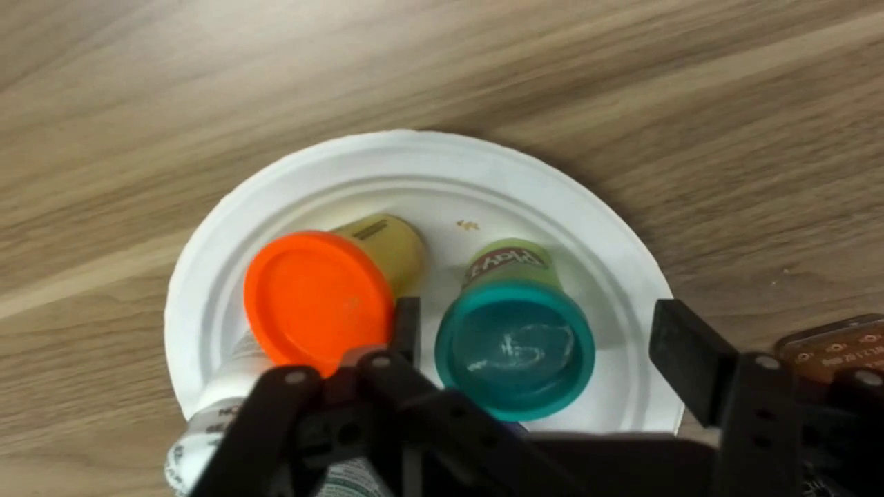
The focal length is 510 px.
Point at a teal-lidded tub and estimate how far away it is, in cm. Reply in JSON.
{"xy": [514, 352], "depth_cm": 16.0}
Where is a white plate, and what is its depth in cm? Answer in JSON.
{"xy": [442, 155], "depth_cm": 17.4}
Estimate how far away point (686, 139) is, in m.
0.182
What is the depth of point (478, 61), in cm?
18.0
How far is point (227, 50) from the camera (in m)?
0.187
